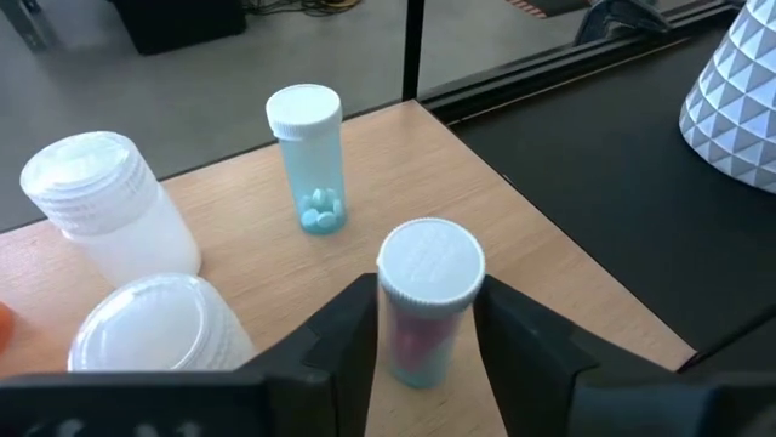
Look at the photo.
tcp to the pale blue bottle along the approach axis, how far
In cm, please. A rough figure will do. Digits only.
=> 5
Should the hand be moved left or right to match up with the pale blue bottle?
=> left
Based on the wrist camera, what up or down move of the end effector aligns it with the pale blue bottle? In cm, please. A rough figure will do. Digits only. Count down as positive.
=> -3
